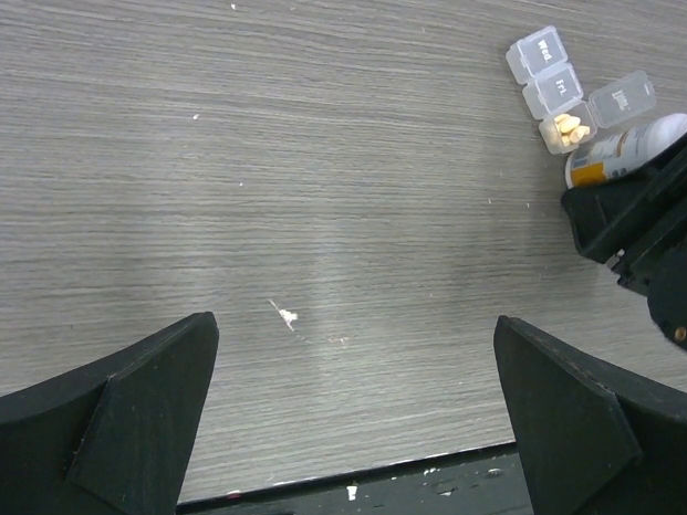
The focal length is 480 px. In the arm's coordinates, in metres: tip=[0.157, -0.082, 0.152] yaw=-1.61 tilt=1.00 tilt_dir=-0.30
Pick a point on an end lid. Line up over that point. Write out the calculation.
End lid: at (622, 97)
Spot straight below the gripper: (267, 313)
Gap right in the picture ≈ 0.246 m
Gap up in the picture ≈ 0.154 m
Picture right, in the arm's axes = (cos(yaw), sin(yaw)) = (cos(-1.61), sin(-1.61)) = (-0.039, -0.999)
Picture up, in the arm's axes = (-sin(yaw), cos(yaw)) = (0.999, -0.039)
Move = gap right · picture right + gap up · picture up = 0.246 · (-0.039, -0.999) + 0.154 · (0.999, -0.039) = (0.144, -0.252) m
New position = tip + move = (0.157, -0.082) + (0.144, -0.252) = (0.301, -0.334) m
Length of the move = √(0.144² + (-0.252)²) = 0.290 m
Lined up to begin with (within 0.02 m)? 0.290 ≥ 0.02, so no
